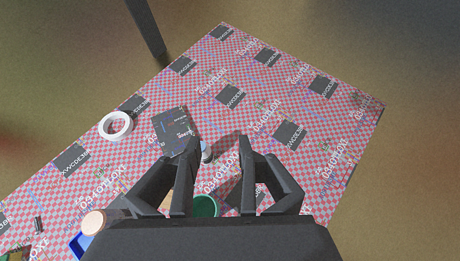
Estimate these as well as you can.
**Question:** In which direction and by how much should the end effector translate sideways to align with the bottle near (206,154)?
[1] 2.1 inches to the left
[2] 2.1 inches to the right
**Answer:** 1

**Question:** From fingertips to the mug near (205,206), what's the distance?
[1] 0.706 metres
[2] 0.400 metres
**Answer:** 2

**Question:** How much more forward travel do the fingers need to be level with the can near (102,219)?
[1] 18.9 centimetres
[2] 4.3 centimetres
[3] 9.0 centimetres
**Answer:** 3

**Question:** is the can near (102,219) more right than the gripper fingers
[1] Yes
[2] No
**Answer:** 2

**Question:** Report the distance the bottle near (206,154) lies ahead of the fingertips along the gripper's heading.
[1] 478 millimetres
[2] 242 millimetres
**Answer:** 2

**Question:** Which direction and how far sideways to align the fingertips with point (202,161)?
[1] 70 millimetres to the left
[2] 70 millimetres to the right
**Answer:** 1

